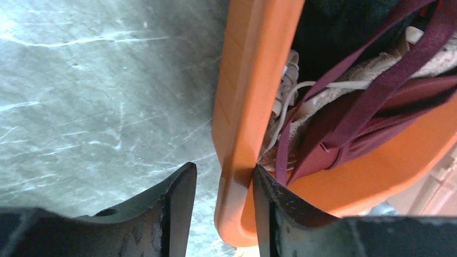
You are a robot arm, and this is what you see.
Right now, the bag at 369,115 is 0.090 m from the gripper tips.
